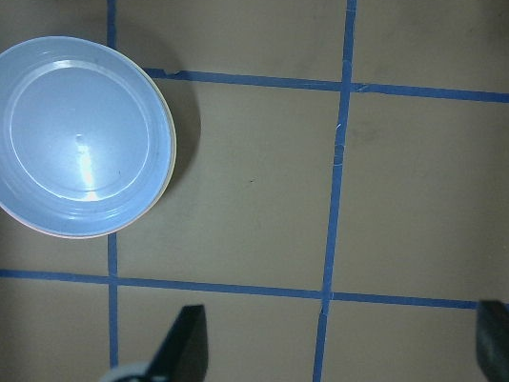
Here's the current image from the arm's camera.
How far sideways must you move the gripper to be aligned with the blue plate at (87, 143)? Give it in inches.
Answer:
Left: 9.7 inches.
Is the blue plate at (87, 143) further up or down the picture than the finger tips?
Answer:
Up.
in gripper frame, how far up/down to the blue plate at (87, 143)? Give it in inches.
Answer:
Up: 1.3 inches.
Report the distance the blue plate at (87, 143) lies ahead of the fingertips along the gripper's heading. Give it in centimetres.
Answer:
31.9 centimetres.
